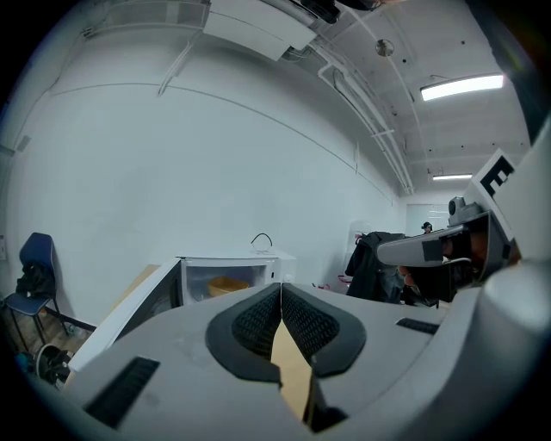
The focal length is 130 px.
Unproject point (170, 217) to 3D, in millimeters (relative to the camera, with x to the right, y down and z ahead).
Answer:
(-682, -17, 695)

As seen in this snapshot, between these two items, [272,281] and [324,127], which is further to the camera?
[324,127]

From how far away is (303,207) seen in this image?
1.252 meters

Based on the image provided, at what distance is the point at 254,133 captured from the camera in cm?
96.4

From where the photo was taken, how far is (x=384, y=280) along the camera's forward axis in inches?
22.51

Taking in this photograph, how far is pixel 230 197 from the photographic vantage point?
901mm

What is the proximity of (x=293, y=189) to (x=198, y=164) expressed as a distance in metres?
0.806

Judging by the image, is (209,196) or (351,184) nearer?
(209,196)

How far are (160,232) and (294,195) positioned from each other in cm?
109.7

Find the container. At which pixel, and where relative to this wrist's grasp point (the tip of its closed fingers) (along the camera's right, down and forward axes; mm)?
(225, 284), offset (-236, 237, 417)

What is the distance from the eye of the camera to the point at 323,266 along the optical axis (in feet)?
4.784

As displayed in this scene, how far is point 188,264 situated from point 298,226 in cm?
102.0

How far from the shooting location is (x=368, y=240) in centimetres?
76.0

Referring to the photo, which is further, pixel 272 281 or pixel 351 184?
pixel 351 184

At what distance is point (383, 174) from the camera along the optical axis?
254.0 cm

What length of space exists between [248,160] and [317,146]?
86.5cm

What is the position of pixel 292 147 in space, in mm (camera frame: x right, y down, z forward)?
(150, -703, 1163)

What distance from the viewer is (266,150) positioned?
1.027 meters
